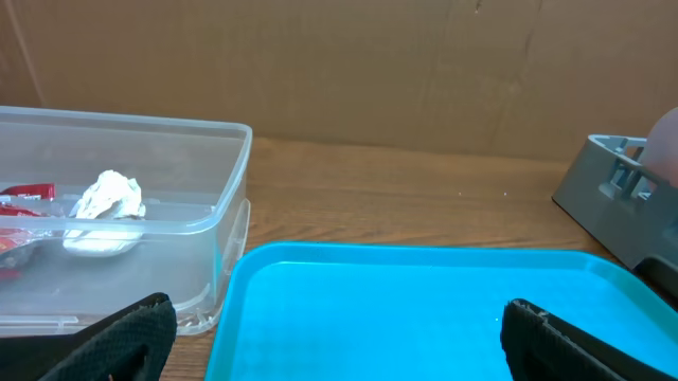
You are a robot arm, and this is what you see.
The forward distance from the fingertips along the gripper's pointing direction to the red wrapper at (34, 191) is ten inches.
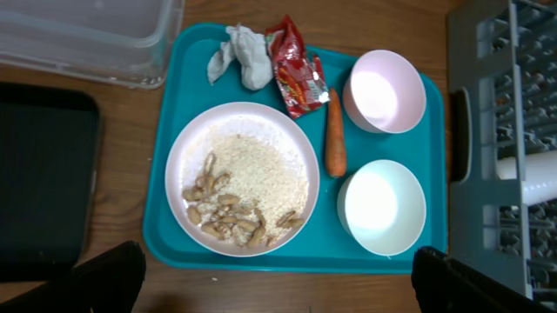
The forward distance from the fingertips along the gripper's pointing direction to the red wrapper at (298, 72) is thirteen inches.
